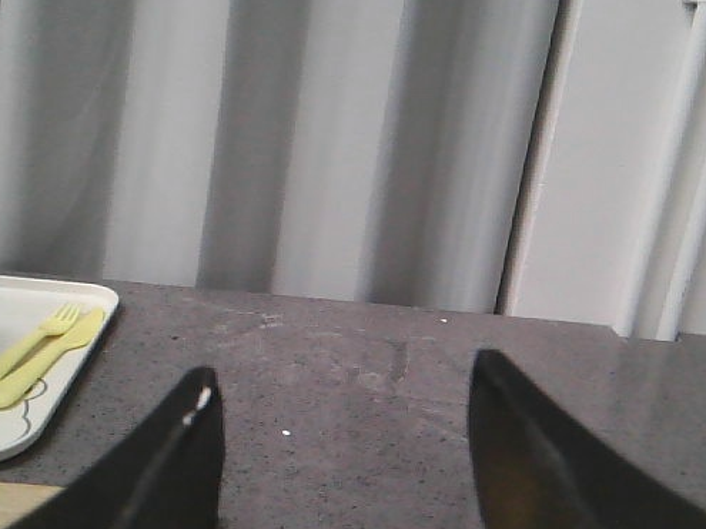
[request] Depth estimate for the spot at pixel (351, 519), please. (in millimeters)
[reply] About 442 millimetres
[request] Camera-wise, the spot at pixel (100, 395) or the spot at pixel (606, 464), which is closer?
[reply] The spot at pixel (606, 464)
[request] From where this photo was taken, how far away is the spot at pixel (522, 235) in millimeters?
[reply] About 752 millimetres
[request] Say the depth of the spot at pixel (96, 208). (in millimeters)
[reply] About 759 millimetres
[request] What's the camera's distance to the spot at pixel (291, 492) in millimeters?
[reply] About 456 millimetres
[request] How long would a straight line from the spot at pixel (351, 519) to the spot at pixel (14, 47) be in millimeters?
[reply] About 522 millimetres
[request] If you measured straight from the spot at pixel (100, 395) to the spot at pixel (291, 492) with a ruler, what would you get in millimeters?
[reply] About 173 millimetres
